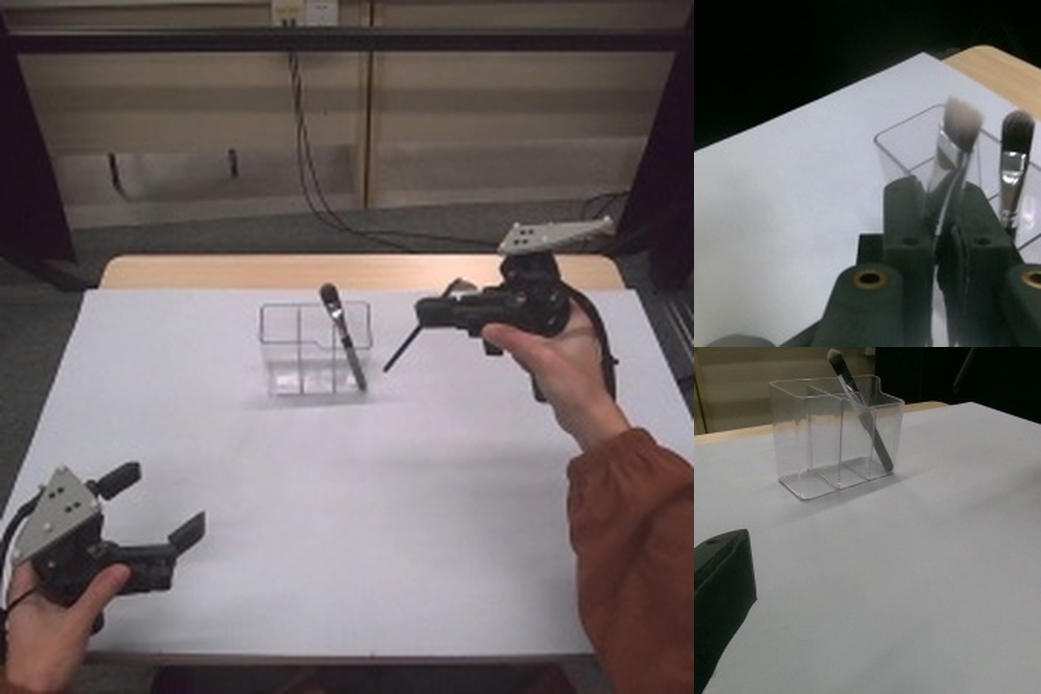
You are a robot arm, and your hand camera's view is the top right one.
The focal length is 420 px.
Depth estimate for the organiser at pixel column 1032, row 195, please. 24.1cm
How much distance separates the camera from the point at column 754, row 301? 33.8cm
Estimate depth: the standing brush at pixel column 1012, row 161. 24.1cm
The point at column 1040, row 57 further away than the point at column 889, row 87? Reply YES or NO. YES
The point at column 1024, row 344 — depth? 6.1cm
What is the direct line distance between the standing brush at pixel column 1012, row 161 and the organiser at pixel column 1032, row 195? 2.4cm
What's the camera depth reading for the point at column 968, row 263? 7.6cm
